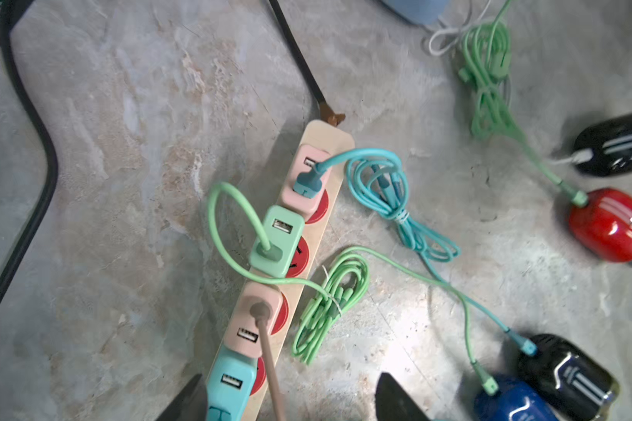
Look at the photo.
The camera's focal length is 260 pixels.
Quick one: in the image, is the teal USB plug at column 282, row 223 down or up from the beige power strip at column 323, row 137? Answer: Down.
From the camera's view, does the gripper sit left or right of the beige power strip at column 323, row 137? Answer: Left.
